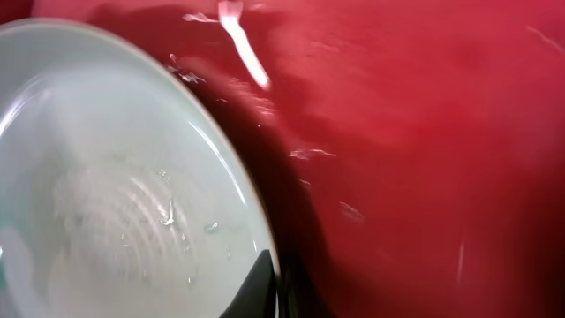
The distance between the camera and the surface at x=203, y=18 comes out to 0.095 meters.
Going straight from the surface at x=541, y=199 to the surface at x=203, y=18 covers 0.112 meters.
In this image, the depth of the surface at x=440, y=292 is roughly 0.085 meters.
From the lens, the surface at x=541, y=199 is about 0.074 meters away.
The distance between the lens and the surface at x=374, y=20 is 0.081 meters.
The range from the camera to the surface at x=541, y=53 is 0.070 meters.
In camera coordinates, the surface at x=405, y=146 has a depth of 0.082 meters.
